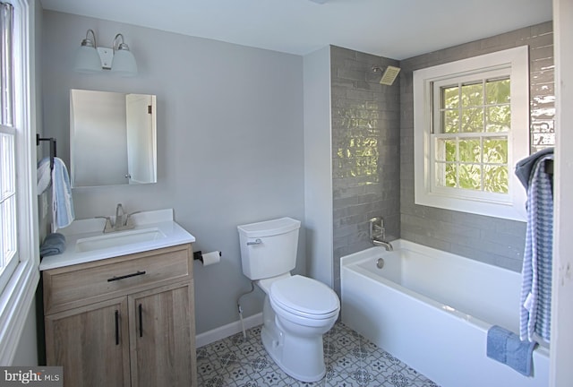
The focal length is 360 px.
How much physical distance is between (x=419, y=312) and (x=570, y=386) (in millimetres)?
1278

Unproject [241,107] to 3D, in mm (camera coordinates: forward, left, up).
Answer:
(2729, 341, 651)

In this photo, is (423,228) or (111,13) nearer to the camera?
(111,13)

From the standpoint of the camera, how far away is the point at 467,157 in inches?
118

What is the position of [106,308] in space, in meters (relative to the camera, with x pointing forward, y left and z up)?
(1.80, 0.89, -0.57)

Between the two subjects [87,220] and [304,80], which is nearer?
[87,220]

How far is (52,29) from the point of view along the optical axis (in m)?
2.03

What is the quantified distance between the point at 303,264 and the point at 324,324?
1.03m

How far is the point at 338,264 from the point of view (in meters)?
2.96

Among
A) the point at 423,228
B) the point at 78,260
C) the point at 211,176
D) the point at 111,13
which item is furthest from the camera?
the point at 423,228

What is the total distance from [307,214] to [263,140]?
29.7 inches

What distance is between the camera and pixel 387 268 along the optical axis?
3.24 metres

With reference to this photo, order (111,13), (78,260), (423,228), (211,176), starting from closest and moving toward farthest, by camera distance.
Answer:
(78,260), (111,13), (211,176), (423,228)

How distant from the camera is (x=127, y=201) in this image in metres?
2.32

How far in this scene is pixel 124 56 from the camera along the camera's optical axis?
2.14 m

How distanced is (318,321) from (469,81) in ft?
7.36

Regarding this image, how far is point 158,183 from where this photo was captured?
2.43 m

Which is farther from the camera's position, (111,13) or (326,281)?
(326,281)

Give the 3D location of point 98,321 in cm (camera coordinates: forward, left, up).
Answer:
(178, 92, -63)

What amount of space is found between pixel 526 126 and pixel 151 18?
2573 mm

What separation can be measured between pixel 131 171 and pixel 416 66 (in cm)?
250

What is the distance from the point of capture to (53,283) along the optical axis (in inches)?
65.1

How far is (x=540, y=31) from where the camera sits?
242 cm
